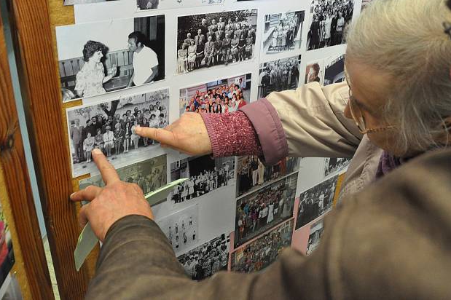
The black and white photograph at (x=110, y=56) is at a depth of 80.5 cm.
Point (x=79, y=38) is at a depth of 76.5 cm.
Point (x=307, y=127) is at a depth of 101.8 cm.
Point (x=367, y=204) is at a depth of 51.8 cm.
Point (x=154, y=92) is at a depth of 87.1 cm.
